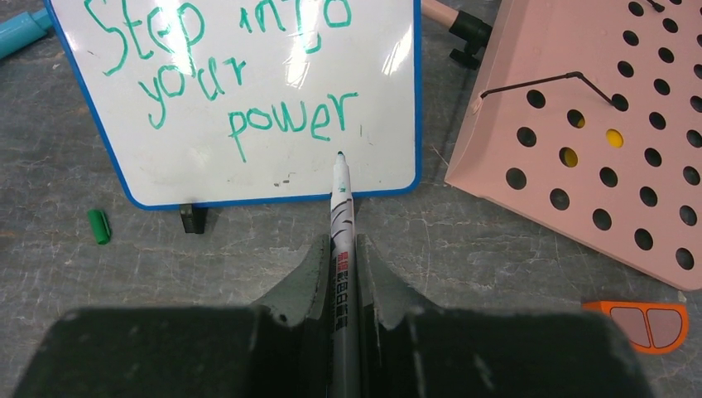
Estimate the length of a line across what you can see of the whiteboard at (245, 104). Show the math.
Actual size ≈ 29.9 cm
Opposite edges: (88, 104), (420, 104)
Size in the image = 420 − 88 = 332 px
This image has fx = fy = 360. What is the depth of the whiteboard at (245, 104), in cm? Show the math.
Depth = focal length × actual size ÷ size in the image = 360 × 29.9 ÷ 332 = 32.4 cm
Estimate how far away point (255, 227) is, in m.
0.38
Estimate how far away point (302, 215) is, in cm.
37.5
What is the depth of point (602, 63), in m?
0.36
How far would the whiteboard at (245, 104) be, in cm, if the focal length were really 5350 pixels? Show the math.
Depth = focal length × actual size ÷ size in the image = 5350 × 29.9 ÷ 332 = 481.8 cm
